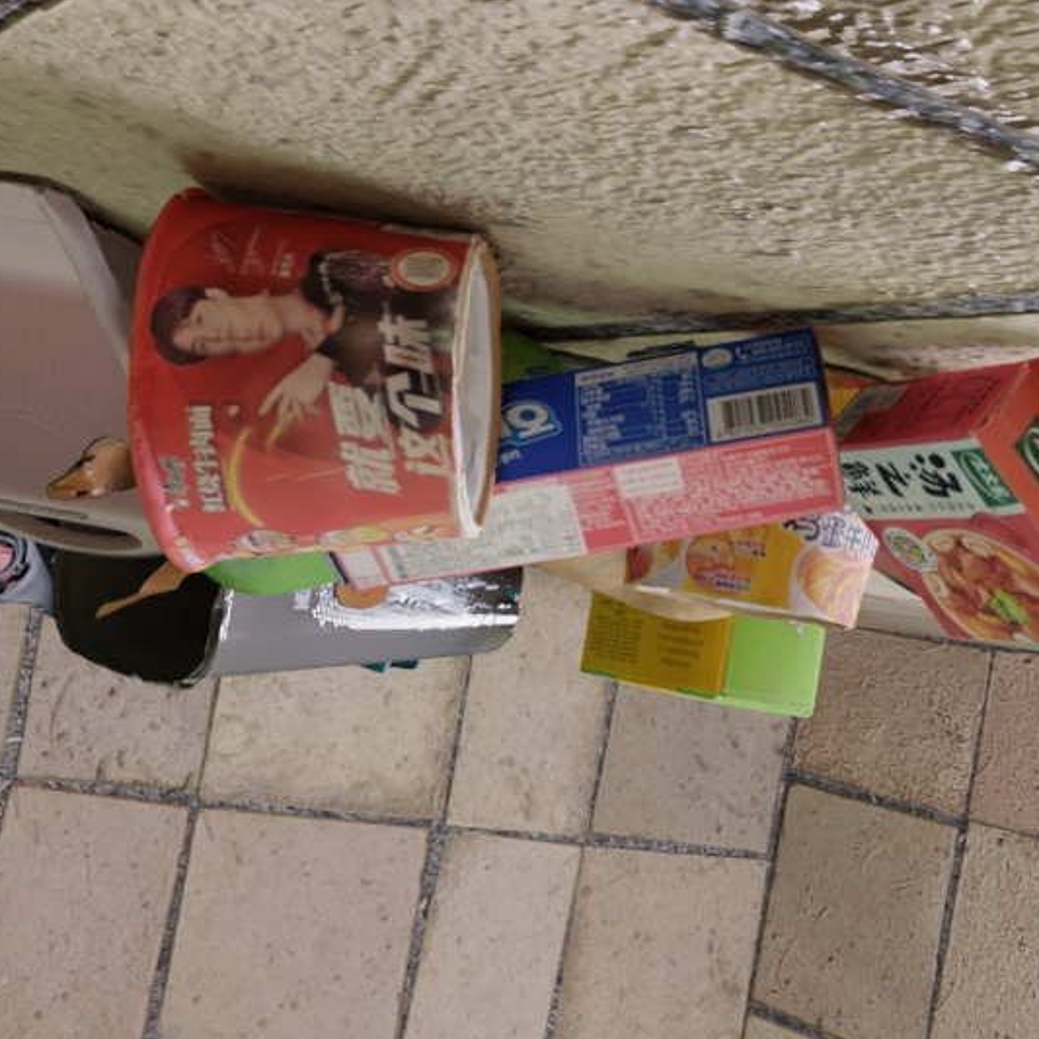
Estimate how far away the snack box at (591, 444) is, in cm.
71.1
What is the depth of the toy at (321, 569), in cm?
80.5
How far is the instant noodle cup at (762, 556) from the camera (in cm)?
83.3
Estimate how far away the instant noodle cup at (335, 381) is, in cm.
63.7
